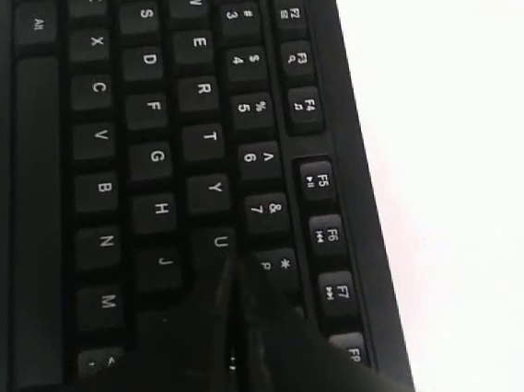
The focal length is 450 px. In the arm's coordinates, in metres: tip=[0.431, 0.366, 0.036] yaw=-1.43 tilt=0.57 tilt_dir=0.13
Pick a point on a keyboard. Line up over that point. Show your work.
Keyboard: pixel (158, 130)
Where the gripper would land: (230, 310)
Gap right in the picture ≈ -0.027 m
Gap up in the picture ≈ 0.061 m
Picture right, in the arm's axes = (cos(yaw), sin(yaw)) = (cos(-1.43), sin(-1.43)) = (0.140, -0.990)
Picture up, in the arm's axes = (-sin(yaw), cos(yaw)) = (0.990, 0.140)
Move = gap right · picture right + gap up · picture up = -0.027 · (0.140, -0.990) + 0.061 · (0.990, 0.140) = (0.057, 0.035) m
Target = tip + move = (0.431, 0.366) + (0.057, 0.035) = (0.488, 0.401) m
Distance to move = √(0.057² + 0.035²) = 0.067 m
Lined up already (within 0.02 m)? 0.067 ≥ 0.02, so no
